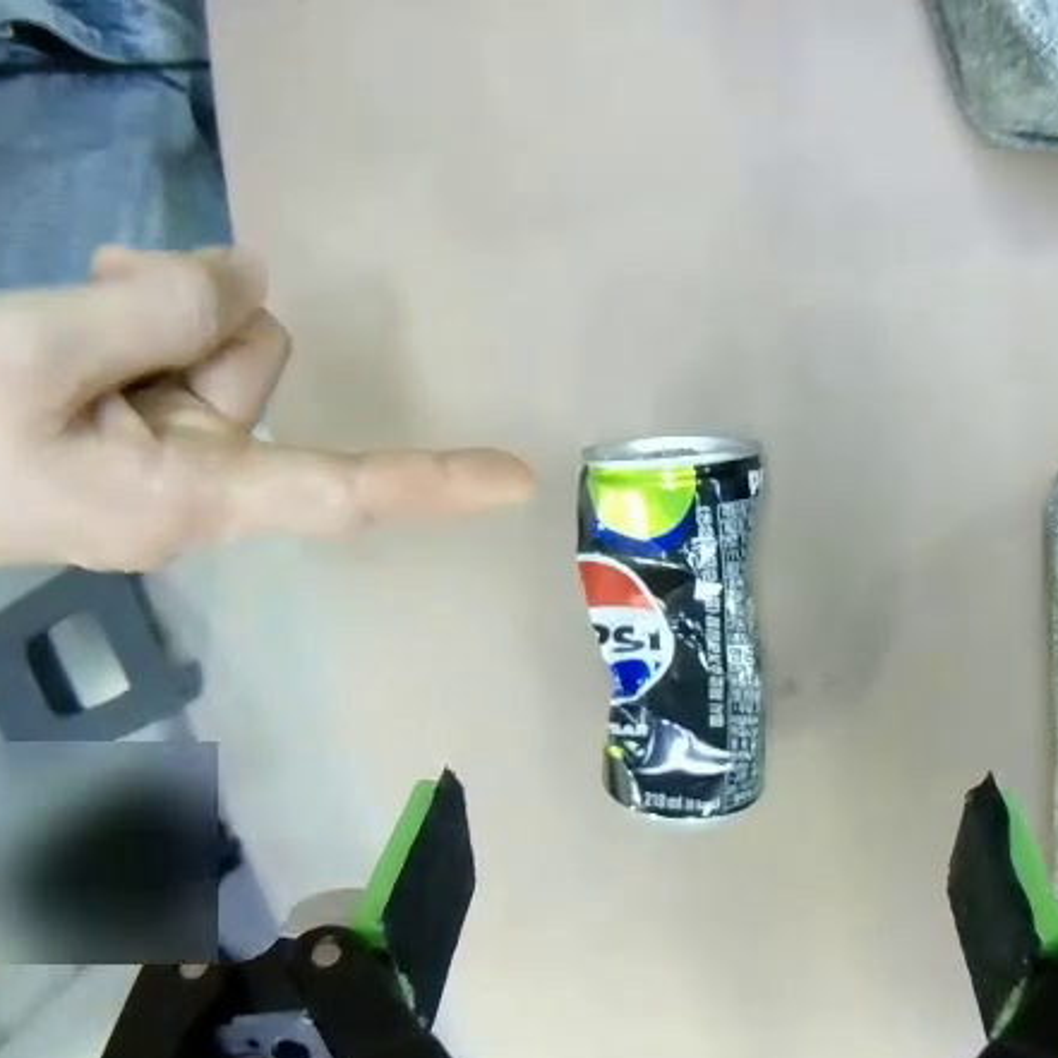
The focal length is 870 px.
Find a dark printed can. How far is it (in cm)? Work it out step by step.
Pixel: (675, 629)
Edges: (670, 437), (670, 819)
Apparent span = 819 - 437 = 382 px
Physical span ≈ 12.1 cm
Distance = focal length * physical span / apparent span = 870 * 12.1 / 382 = 27.6 cm
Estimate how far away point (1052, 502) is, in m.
0.260
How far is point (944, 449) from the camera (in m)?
0.269
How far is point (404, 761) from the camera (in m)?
0.324
